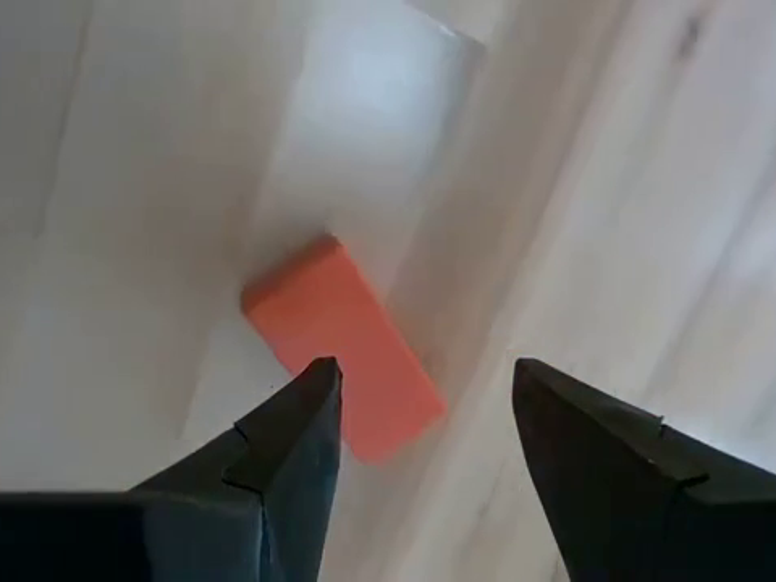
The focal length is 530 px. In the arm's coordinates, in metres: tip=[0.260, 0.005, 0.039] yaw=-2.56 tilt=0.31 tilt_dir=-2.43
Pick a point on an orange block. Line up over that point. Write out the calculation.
Orange block: at (314, 309)
Spot straight below the gripper: (380, 322)
Gap right in the image ≈ -0.018 m
Gap up in the image ≈ 0.006 m
Image right, in the arm's axes = (cos(yaw), sin(yaw)) = (cos(-2.56), sin(-2.56)) = (-0.836, -0.549)
Image up, in the arm's axes = (-sin(yaw), cos(yaw)) = (0.549, -0.836)
Move = gap right × image right + gap up × image up = -0.018 × (-0.836, -0.549) + 0.006 × (0.549, -0.836) = (0.018, 0.005) m
New position = tip + move = (0.260, 0.005) + (0.018, 0.005) = (0.278, 0.010) m
Length of the move = √(0.018² + 0.005²) = 0.019 m
Lined up already (within 0.02 m)? 0.019 < 0.02, so yes
